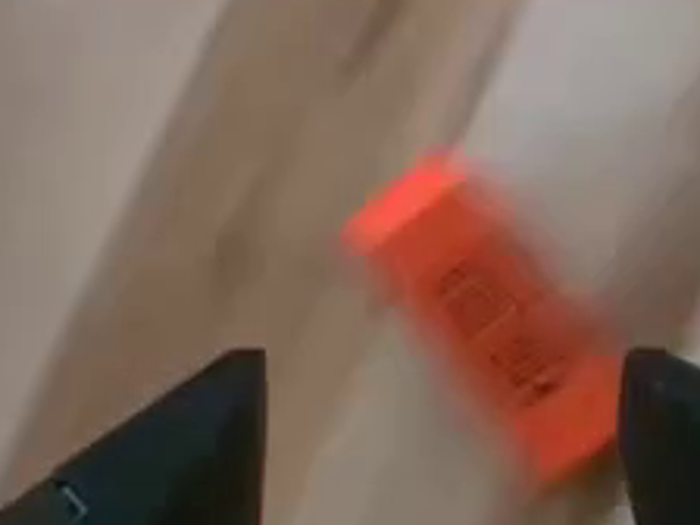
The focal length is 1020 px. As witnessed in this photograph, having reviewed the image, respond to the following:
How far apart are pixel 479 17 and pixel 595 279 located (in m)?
0.046

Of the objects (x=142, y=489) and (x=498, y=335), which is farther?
(x=498, y=335)

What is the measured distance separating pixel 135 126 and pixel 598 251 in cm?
7.6

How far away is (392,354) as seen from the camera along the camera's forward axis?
0.157 m

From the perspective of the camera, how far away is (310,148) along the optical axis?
0.160 m

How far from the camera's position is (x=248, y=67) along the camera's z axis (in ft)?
0.532

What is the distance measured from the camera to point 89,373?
159mm

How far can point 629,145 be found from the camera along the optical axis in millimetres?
158

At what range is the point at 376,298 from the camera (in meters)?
0.158

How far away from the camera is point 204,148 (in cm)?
16.1

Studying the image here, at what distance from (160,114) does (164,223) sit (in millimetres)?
18

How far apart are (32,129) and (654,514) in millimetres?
114

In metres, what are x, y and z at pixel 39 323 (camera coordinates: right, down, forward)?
(-0.049, 0.009, 0.160)

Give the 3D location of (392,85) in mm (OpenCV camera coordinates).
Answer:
(7, -28, 161)

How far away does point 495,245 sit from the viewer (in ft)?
0.492

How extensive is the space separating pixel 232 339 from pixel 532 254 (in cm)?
4.8

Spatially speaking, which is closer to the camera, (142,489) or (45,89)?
(142,489)

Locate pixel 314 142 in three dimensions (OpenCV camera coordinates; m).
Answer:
(-0.006, -0.019, 0.160)

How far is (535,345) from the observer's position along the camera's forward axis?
147 millimetres
